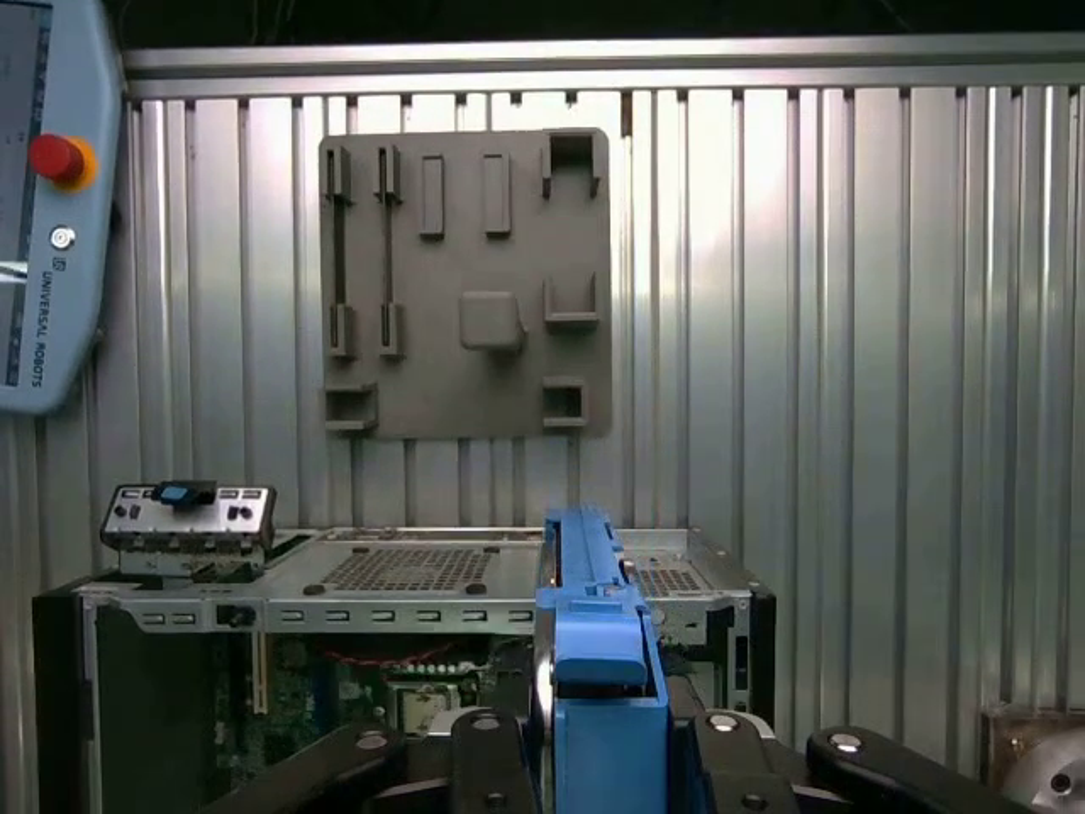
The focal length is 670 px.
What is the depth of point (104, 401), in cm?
49.3
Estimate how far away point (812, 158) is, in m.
0.478
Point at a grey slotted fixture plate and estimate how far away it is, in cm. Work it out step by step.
Location: (465, 241)
Opposite edges: (463, 132), (470, 436)
Size in pixels = √((470 − 463)² + (436 − 132)²) = 304 px
Real size ≈ 21.5 cm
Depth = focal length × real size / size in pixels = 670 × 21.5 / 304 = 47.4 cm
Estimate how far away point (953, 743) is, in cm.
48.7
